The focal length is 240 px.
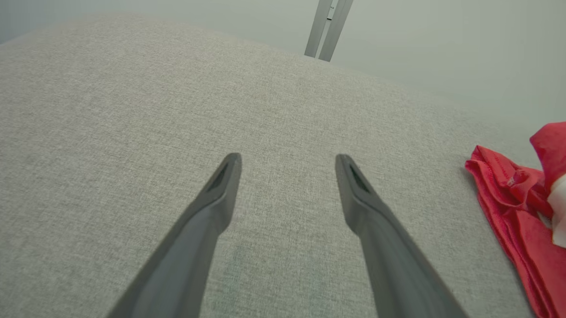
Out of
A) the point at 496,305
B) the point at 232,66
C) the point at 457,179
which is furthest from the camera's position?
the point at 232,66

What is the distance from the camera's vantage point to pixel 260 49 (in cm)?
35.8

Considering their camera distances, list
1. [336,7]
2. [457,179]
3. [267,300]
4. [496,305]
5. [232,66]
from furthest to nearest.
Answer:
[336,7], [232,66], [457,179], [496,305], [267,300]

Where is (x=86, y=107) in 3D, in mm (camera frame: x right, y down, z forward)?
(-172, -45, 197)

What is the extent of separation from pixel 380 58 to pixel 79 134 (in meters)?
0.704

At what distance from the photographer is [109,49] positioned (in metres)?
0.268

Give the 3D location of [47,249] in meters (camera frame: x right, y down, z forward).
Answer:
(-0.134, 0.052, 0.127)

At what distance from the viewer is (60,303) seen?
0.116 m

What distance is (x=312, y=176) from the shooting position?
19.9 cm

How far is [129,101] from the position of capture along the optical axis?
0.696 ft

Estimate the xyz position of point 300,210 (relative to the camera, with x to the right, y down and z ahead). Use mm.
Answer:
(13, 38, 176)

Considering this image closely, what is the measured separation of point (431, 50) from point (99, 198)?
0.778 metres

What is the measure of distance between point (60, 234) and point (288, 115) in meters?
0.200

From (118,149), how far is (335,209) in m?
0.173

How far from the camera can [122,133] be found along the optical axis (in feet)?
0.614

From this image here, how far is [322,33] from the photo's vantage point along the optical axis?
63.6 centimetres

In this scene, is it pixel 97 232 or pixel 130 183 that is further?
pixel 130 183

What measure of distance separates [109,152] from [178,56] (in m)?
0.166

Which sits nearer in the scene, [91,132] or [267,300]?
[267,300]

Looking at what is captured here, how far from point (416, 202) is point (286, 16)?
0.592 metres

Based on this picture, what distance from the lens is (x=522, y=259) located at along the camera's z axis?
0.180m

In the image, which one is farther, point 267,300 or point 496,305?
point 496,305

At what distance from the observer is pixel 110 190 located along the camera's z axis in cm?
15.6
